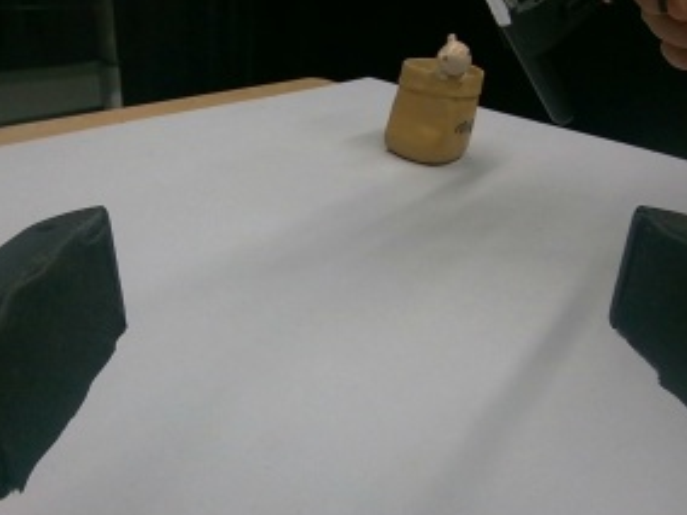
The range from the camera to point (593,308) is 11.8 inches.
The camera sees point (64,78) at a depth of 67.3 inches.
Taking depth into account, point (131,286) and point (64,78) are 69.9 inches apart.
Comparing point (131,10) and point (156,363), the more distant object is point (131,10).
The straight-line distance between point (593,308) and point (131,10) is 75.5 inches.
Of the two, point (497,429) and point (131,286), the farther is point (131,286).
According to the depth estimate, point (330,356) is 9.4 inches from the camera.
